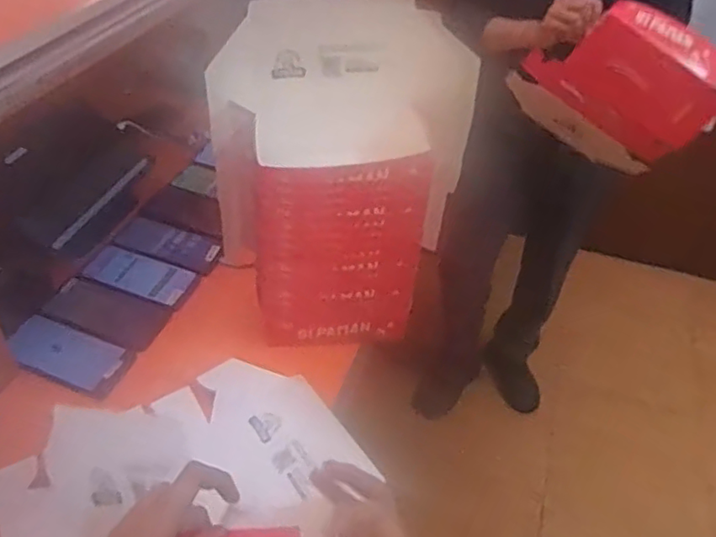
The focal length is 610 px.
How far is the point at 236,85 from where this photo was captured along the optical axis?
643 millimetres

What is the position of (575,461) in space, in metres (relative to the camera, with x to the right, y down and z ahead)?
(0.580, 0.517, 1.700)

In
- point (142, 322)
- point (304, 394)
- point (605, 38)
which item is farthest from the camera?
point (605, 38)

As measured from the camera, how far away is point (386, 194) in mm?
636

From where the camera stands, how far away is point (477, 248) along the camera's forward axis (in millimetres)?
1452

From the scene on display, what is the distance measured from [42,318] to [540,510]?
1.370 meters

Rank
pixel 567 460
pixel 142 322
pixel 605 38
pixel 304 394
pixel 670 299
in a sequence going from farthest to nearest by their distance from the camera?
pixel 670 299
pixel 567 460
pixel 605 38
pixel 142 322
pixel 304 394

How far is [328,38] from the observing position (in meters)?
0.643

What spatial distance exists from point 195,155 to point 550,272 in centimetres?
90.6

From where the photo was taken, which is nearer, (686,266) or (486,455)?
(486,455)

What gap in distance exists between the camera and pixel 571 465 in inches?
66.56

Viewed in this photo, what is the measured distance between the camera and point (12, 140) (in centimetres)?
81.8

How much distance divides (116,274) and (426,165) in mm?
486

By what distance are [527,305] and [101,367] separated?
1.138 meters

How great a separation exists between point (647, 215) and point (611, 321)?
0.443 meters

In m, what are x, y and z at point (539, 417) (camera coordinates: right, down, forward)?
(0.501, 0.414, 1.750)

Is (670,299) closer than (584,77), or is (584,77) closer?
(584,77)

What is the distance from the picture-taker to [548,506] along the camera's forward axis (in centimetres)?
166.3

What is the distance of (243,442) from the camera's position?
2.220ft

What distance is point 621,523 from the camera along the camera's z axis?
65.54 inches

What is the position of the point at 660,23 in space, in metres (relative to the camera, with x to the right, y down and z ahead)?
(0.452, -0.367, 0.933)

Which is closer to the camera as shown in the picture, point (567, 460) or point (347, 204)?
point (347, 204)

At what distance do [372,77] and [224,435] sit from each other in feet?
1.426
